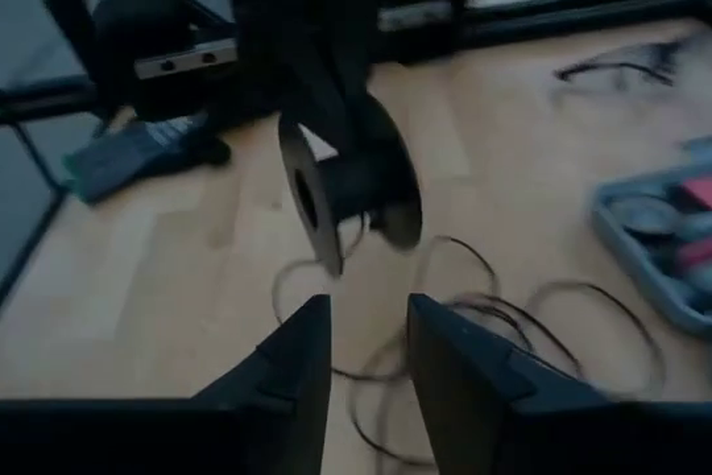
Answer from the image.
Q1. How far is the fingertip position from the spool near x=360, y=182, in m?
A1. It measures 0.067 m.

